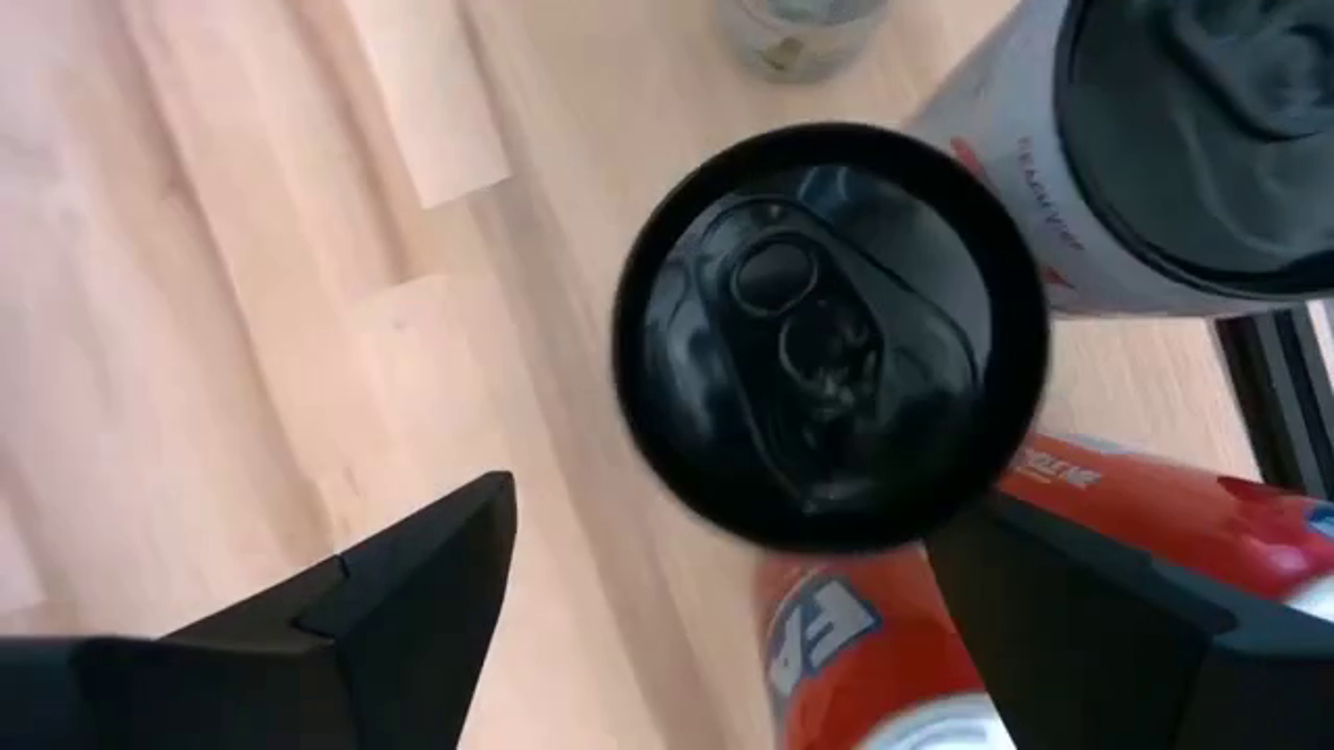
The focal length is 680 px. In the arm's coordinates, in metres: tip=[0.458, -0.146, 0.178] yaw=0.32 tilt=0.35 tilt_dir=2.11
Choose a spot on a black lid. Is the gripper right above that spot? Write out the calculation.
Black lid: pixel (830, 332)
Where the gripper would land: (731, 494)
Gap right in the picture ≈ 0.011 m
Gap up in the picture ≈ 0.025 m
Picture right, in the arm's axes = (cos(yaw), sin(yaw)) = (cos(0.32), sin(0.32)) = (0.949, 0.315)
Picture up, in the arm's axes = (-sin(yaw), cos(yaw)) = (-0.315, 0.949)
Move = gap right * picture right + gap up * picture up = 0.011 * (0.949, 0.315) + 0.025 * (-0.315, 0.949) = (0.003, 0.027) m
New position = tip + move = (0.458, -0.146) + (0.003, 0.027) = (0.461, -0.119) m
Length of the move = sqrt(0.003^2 + 0.027^2) = 0.027 m
Lined up (within 0.02 m)? 0.027 >= 0.02, so no
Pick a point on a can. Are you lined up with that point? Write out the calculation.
Can: pixel (1132, 113)
Where the gripper would land: (731, 494)
Gap right in the picture ≈ 0.048 m
Gap up in the picture ≈ 0.053 m
Picture right, in the arm's axes = (cos(yaw), sin(yaw)) = (cos(0.32), sin(0.32)) = (0.949, 0.315)
Picture up, in the arm's axes = (-sin(yaw), cos(yaw)) = (-0.315, 0.949)
Move = gap right * picture right + gap up * picture up = 0.048 * (0.949, 0.315) + 0.053 * (-0.315, 0.949) = (0.029, 0.065) m
New position = tip + move = (0.458, -0.146) + (0.029, 0.065) = (0.487, -0.081) m
Length of the move = sqrt(0.029^2 + 0.065^2) = 0.071 m
Lined up (within 0.02 m)? 0.071 >= 0.02, so no
